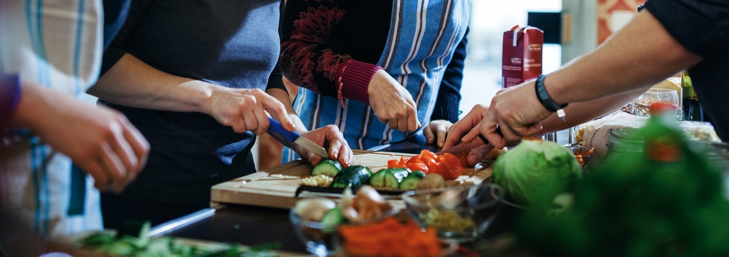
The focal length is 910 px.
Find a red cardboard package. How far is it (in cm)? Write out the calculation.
Pixel: (521, 55)
Edge pixels: (512, 85), (529, 26)
Span in the image = sqrt((529 - 512)^2 + (85 - 26)^2) = 61 px
Physical span: about 16.5 cm
Distance from the camera = focal length * physical span / span in the image = 910 * 16.5 / 61 = 246.1 cm
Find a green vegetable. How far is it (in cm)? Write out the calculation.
Pixel: (537, 172)
Edge pixels: (493, 175), (579, 168)
Span in the image = sqrt((579 - 493)^2 + (175 - 168)^2) = 86 px
Physical span: about 14.3 cm
Distance from the camera = focal length * physical span / span in the image = 910 * 14.3 / 86 = 151.3 cm
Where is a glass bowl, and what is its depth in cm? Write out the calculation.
Pixel: (455, 210)
Edge pixels: (407, 211), (499, 208)
Span in the image = sqrt((499 - 407)^2 + (211 - 208)^2) = 92 px
Physical span: about 13.5 cm
Distance from the camera = focal length * physical span / span in the image = 910 * 13.5 / 92 = 133.5 cm
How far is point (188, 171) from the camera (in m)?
1.809
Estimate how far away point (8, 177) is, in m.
1.333
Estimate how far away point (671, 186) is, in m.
1.125
